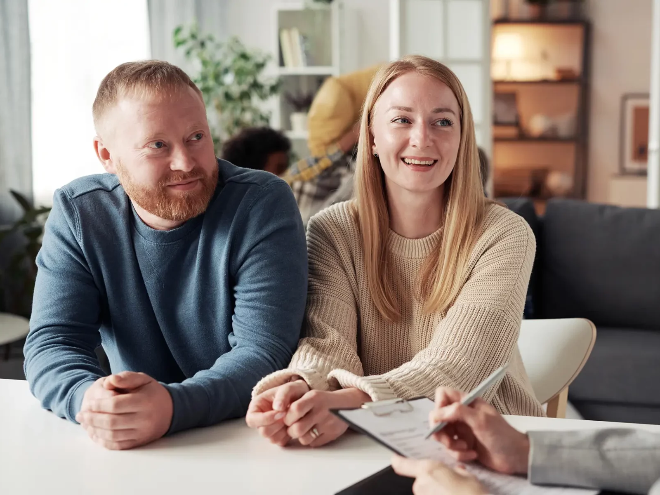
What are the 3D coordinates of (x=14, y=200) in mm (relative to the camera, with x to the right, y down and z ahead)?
(-1623, -241, 3824)

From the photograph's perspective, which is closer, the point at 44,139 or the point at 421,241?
the point at 421,241

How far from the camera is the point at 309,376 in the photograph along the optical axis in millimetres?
1091

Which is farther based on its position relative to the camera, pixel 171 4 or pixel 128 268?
pixel 171 4

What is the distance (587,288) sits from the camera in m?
2.92

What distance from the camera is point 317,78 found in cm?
508

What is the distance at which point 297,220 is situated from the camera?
129 cm

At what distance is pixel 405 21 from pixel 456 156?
297 cm

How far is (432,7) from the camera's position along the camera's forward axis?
416 centimetres

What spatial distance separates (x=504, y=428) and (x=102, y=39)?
4.04m

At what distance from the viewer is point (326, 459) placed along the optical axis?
0.93 metres

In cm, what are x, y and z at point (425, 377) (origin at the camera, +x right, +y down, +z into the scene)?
(14, 20, 112)

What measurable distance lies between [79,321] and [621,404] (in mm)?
1937

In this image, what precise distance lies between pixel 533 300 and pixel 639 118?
362 cm

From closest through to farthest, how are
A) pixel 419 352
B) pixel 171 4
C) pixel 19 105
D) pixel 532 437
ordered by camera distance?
1. pixel 532 437
2. pixel 419 352
3. pixel 19 105
4. pixel 171 4

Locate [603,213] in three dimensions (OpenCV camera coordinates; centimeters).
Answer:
(110, -14, 297)

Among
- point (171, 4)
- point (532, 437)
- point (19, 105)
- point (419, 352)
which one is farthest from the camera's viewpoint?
point (171, 4)

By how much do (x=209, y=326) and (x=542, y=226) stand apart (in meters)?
2.10

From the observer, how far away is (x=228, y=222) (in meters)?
1.25

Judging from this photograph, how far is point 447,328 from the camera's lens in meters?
1.23

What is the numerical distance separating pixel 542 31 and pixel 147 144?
5.40 metres

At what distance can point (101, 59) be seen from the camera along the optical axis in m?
4.29

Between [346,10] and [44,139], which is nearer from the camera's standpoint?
[44,139]
